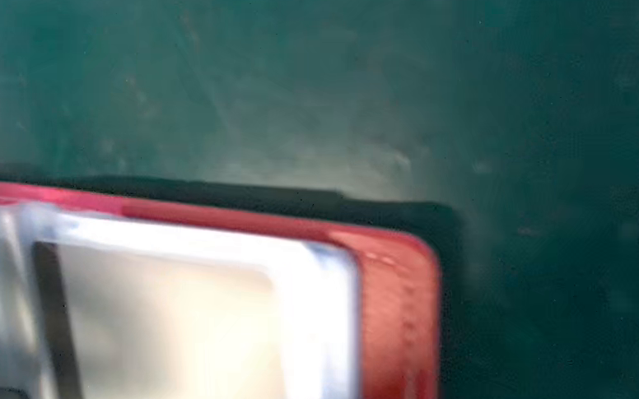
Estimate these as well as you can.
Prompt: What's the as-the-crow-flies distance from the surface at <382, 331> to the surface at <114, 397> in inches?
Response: The distance is about 2.3 inches.

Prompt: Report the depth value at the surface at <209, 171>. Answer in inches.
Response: The camera is 3.8 inches from the surface at <209, 171>.

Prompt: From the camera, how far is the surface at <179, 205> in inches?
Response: I'd say 3.9 inches.

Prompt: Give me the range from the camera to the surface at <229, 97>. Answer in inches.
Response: The surface at <229, 97> sits about 3.6 inches away.

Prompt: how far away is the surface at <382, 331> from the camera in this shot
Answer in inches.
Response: It's roughly 3.5 inches from the lens.

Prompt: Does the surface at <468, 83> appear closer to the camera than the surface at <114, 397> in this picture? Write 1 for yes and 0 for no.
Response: 1

